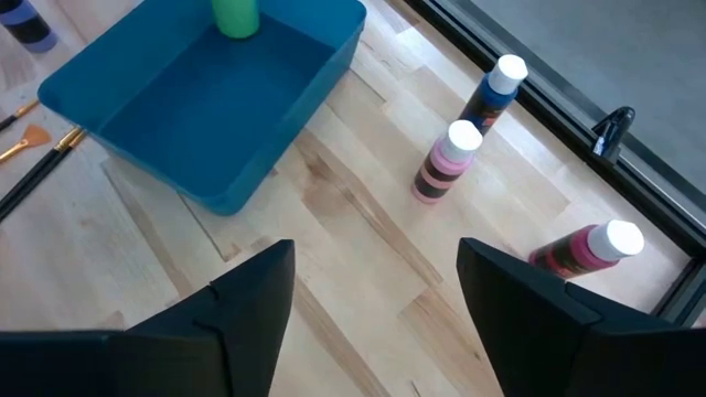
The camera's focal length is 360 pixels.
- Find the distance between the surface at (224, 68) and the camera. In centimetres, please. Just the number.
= 39.6
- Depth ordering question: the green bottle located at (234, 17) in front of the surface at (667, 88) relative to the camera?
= Yes
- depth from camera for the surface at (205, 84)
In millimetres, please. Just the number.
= 385
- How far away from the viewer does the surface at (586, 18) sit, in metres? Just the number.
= 1.782
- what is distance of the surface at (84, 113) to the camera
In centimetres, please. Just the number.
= 33.0
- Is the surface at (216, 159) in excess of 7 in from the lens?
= Yes
